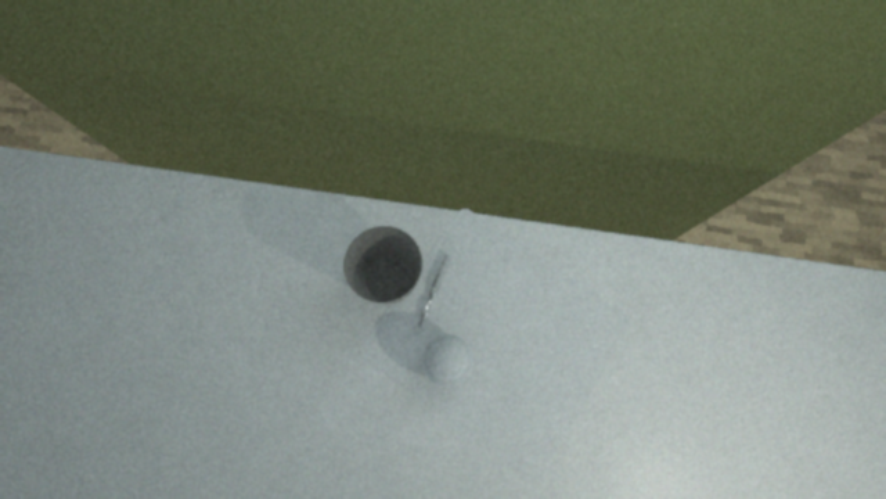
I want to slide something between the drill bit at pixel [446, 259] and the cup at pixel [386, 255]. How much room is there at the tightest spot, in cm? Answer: 2
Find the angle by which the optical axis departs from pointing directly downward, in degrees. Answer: 15
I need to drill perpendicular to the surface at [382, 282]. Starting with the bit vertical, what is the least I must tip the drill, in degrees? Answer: 0
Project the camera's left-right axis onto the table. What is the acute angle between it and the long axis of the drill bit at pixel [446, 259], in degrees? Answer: 67
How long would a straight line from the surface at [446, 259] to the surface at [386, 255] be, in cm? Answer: 8
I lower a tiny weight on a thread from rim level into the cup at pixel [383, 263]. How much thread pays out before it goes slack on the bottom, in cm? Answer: 9
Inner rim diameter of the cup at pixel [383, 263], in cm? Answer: 10
